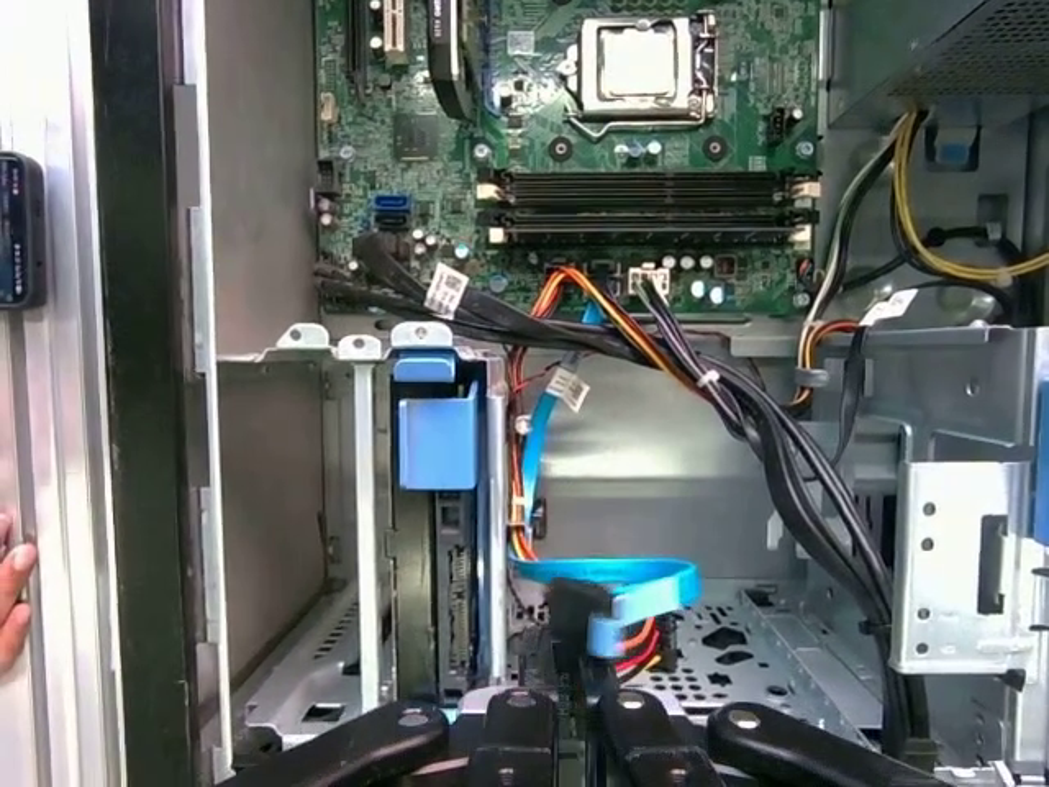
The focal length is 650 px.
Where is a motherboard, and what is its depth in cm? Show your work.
Location: (625, 140)
Edges: (318, 159), (817, 159)
Span in pixels = 817 − 318 = 499 px
True span ≈ 24.1 cm
Depth = focal length × true span ÷ span in pixels = 650 × 24.1 ÷ 499 = 31.4 cm
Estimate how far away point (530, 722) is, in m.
0.105
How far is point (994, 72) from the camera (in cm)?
26.0
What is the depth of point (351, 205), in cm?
31.9
